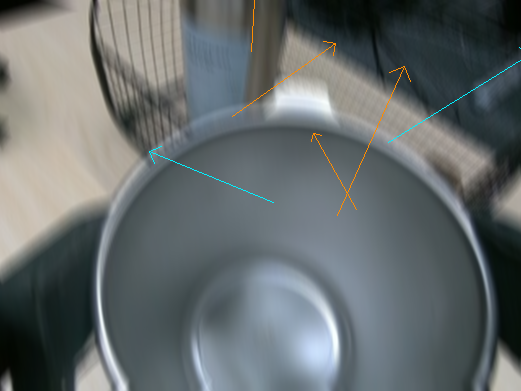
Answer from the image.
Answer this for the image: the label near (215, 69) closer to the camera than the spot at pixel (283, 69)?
yes

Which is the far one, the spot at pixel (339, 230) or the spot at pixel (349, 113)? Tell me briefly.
the spot at pixel (349, 113)

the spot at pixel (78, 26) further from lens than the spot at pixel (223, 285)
yes

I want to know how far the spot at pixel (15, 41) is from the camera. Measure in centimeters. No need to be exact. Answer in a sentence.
The spot at pixel (15, 41) sits about 45 centimeters away.

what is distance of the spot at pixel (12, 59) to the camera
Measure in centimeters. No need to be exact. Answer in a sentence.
That's 43 centimeters.

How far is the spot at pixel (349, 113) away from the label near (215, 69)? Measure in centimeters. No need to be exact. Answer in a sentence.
I get 23 centimeters.

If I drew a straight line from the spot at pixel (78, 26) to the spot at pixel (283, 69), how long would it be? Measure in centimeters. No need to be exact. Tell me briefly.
About 29 centimeters apart.

